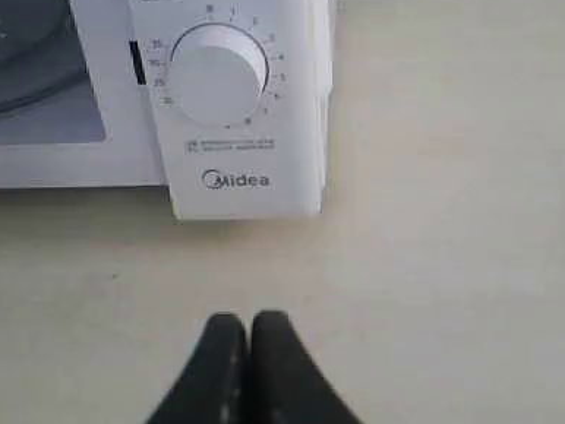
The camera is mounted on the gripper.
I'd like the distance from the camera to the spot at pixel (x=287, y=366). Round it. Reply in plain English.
The picture puts the spot at pixel (x=287, y=366) at a depth of 10 cm.
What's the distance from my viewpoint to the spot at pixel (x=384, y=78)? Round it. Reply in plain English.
The spot at pixel (x=384, y=78) is at a depth of 54 cm.
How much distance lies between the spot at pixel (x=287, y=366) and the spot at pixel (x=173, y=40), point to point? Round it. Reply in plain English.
The actual distance between the spot at pixel (x=287, y=366) and the spot at pixel (x=173, y=40) is close to 25 cm.
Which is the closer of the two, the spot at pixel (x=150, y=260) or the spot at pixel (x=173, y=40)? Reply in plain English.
Comparing the spot at pixel (x=150, y=260) and the spot at pixel (x=173, y=40), the smaller distance from the camera belongs to the spot at pixel (x=173, y=40).
